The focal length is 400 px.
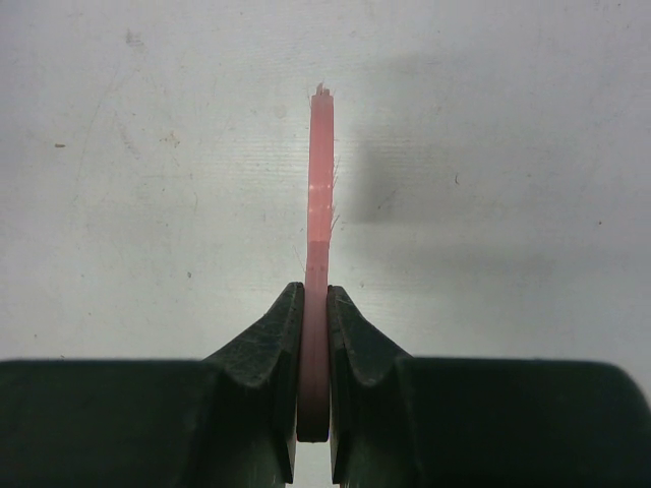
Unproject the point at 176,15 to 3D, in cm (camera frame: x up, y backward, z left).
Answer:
(20.1, -35.1, 13.0)

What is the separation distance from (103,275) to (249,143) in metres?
0.205

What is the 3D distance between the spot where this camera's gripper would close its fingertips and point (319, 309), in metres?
0.025

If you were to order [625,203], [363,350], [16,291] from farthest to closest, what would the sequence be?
[16,291] → [625,203] → [363,350]

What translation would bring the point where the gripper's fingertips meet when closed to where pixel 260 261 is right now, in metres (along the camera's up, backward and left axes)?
(0.001, -0.217, 0.054)

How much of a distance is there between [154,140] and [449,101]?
0.264 m

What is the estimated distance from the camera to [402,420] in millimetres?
32

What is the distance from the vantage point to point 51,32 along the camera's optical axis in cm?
37.8

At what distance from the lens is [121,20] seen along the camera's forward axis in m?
0.363

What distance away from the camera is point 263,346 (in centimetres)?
8.6

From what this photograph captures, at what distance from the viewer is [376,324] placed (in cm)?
35.2

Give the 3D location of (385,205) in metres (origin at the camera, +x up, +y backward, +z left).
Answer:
(0.031, -0.337, -0.052)

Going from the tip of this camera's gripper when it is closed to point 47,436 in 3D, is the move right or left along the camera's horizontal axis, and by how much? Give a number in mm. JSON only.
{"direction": "left", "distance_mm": 18}

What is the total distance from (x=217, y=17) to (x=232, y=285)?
0.237m

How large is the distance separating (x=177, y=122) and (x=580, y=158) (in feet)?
1.108

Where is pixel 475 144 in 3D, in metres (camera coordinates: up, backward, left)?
(0.077, -0.315, -0.120)

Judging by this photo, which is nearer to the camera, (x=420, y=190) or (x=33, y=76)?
(x=420, y=190)

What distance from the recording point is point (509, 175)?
313mm

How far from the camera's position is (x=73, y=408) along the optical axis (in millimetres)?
31

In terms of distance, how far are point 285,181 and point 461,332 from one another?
199mm

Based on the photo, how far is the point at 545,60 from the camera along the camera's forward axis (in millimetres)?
297

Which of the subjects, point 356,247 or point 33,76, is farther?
point 33,76

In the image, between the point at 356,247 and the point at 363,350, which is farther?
the point at 356,247

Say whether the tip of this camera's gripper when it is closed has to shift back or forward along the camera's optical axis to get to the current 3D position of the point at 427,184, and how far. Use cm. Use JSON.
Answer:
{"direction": "forward", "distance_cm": 17.8}

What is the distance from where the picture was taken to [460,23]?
30.6 cm

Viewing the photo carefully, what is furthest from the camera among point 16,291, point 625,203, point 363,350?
point 16,291

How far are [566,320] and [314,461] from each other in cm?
25.9
